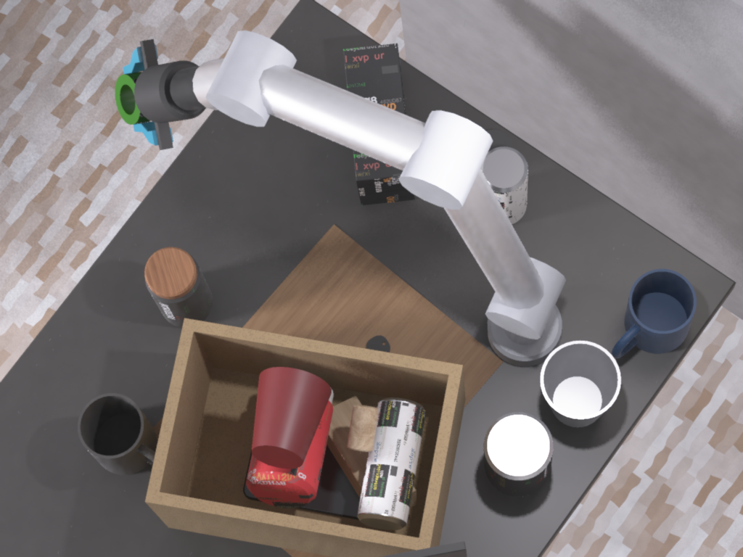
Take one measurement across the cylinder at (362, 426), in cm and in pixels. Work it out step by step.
Physical size ≈ 4.7 cm
Edge pixels: (359, 450), (366, 406)
Size in pixels = √((366 − 359)² + (450 − 406)²) = 45 px
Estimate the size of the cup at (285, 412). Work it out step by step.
Physical size ≈ 10.5 cm
Edge pixels: (268, 464), (300, 370)
Size in pixels = √((300 − 268)² + (464 − 370)²) = 99 px
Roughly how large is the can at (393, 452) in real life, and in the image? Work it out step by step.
Physical size ≈ 13.9 cm
Edge pixels: (380, 528), (403, 398)
Size in pixels = √((403 − 380)² + (528 − 398)²) = 132 px
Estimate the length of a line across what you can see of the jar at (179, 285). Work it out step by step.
Physical size ≈ 5.9 cm
Edge pixels: (154, 298), (203, 274)
Size in pixels = √((203 − 154)² + (298 − 274)²) = 55 px
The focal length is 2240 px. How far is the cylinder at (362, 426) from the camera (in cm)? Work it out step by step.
Distance from the camera = focal length × physical size ÷ size in pixels = 2240 × 4.7 ÷ 45 = 234.0 cm
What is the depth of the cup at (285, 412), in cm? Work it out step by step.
Distance from the camera = focal length × physical size ÷ size in pixels = 2240 × 10.5 ÷ 99 = 237.6 cm
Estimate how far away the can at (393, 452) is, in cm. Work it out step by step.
Distance from the camera = focal length × physical size ÷ size in pixels = 2240 × 13.9 ÷ 132 = 235.9 cm
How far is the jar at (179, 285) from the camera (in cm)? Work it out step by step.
Distance from the camera = focal length × physical size ÷ size in pixels = 2240 × 5.9 ÷ 55 = 240.3 cm
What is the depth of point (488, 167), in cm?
244.2
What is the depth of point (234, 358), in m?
2.47
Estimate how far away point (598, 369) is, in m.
2.46
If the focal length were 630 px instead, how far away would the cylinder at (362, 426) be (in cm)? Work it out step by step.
Distance from the camera = focal length × physical size ÷ size in pixels = 630 × 4.7 ÷ 45 = 65.8 cm
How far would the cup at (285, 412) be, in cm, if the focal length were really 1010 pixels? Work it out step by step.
Distance from the camera = focal length × physical size ÷ size in pixels = 1010 × 10.5 ÷ 99 = 107.1 cm
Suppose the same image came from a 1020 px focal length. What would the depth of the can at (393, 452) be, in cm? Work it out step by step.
Distance from the camera = focal length × physical size ÷ size in pixels = 1020 × 13.9 ÷ 132 = 107.4 cm
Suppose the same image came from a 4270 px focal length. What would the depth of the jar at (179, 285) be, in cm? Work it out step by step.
Distance from the camera = focal length × physical size ÷ size in pixels = 4270 × 5.9 ÷ 55 = 458.1 cm
